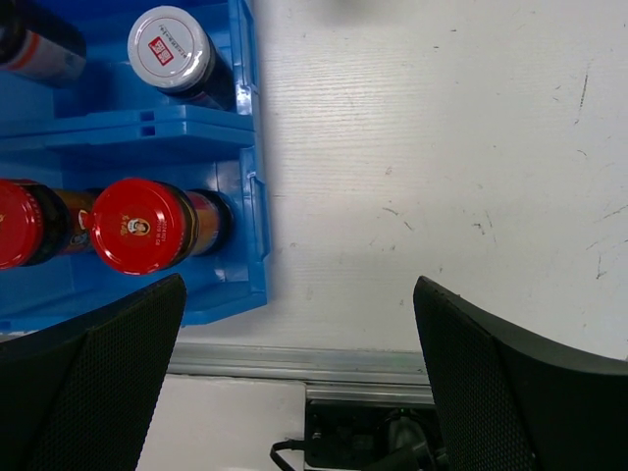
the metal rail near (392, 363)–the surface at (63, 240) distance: 31.8 cm
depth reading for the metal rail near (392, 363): 39.1 cm
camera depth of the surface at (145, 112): 28.0 cm
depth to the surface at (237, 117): 31.5 cm
